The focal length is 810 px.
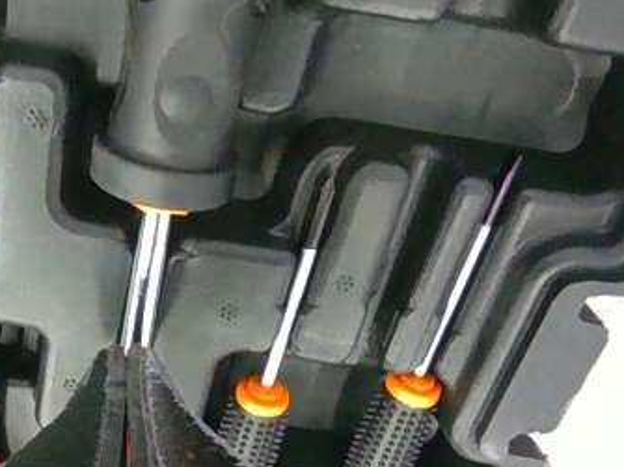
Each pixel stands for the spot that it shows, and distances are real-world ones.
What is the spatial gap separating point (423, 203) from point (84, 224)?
0.061 meters

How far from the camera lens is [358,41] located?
0.145 metres

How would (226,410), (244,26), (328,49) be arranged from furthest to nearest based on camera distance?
(226,410), (328,49), (244,26)

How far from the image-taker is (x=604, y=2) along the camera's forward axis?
0.134 metres

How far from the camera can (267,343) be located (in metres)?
0.159

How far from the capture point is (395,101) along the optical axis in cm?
15.2

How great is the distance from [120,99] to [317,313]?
5.6 cm

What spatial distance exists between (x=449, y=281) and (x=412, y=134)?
0.028 metres

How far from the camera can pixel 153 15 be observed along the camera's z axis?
0.120 meters

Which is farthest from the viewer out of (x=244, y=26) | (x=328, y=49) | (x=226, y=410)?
(x=226, y=410)

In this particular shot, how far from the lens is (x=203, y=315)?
153 mm

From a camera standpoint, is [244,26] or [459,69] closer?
[244,26]

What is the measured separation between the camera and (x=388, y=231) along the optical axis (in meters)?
0.151

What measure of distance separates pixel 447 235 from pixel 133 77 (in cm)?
6.3

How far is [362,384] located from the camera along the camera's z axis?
0.603 feet

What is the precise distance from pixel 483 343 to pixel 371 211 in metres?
0.035

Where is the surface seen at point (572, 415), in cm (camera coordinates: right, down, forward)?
(6.2, 4.5, 21.2)

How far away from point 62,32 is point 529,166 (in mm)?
86

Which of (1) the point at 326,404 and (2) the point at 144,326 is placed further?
(1) the point at 326,404

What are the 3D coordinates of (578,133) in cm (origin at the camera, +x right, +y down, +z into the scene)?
(4.8, -1.8, 16.3)

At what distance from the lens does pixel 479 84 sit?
0.504 feet

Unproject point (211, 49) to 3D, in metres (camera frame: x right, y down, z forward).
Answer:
(-0.016, -0.028, 0.123)
